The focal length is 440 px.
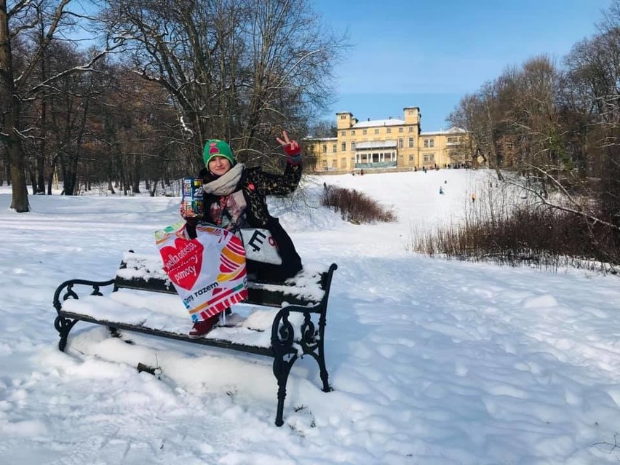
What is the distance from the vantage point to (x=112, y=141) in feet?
89.6

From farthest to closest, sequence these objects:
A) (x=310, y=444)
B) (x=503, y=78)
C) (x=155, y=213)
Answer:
(x=503, y=78)
(x=155, y=213)
(x=310, y=444)

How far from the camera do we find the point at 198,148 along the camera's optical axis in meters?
18.5

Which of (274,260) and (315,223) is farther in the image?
(315,223)

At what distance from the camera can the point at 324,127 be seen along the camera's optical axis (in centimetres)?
1959

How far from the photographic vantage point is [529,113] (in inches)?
1535

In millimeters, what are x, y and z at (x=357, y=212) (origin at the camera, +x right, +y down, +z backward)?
(3034, -1251, -27859)

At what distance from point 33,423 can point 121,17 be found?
17.8 metres

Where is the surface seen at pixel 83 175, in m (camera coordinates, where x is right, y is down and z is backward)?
(-22.89, -5.80, -44.19)

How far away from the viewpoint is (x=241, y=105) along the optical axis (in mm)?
18641

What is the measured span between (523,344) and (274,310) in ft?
9.43

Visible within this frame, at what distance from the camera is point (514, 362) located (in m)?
4.23

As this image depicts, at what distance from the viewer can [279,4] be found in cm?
1836

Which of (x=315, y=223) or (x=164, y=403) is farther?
(x=315, y=223)

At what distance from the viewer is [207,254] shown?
3152 millimetres

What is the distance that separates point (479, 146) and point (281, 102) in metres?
45.7

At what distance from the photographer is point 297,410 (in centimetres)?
292

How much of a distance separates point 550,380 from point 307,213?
64.3ft

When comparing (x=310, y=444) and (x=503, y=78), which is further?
(x=503, y=78)

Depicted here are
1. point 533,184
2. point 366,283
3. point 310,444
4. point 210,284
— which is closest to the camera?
point 310,444

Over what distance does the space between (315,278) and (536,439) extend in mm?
1793

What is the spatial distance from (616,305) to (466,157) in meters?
62.4

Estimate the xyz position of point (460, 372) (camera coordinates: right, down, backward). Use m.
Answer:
(1.34, 1.25, -3.88)
